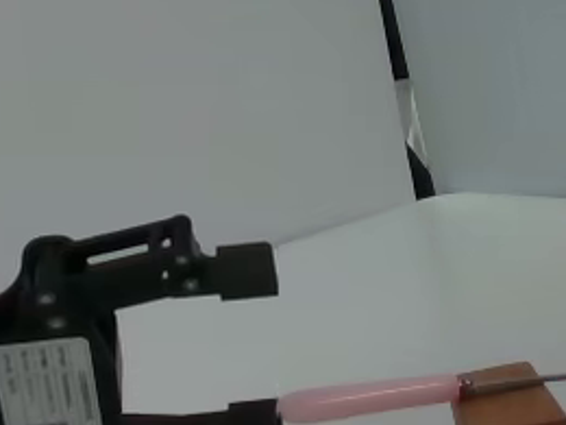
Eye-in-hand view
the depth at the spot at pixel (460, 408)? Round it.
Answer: 0.43 m
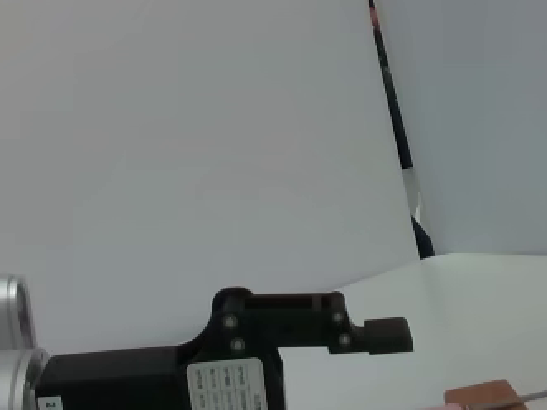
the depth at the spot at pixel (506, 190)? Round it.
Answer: 0.87 m
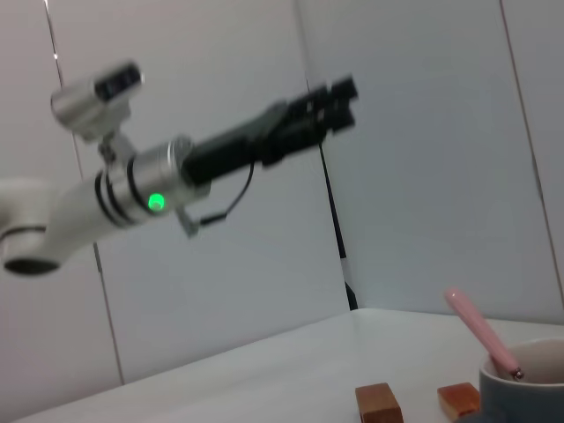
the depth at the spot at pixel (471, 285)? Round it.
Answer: 0.77 m
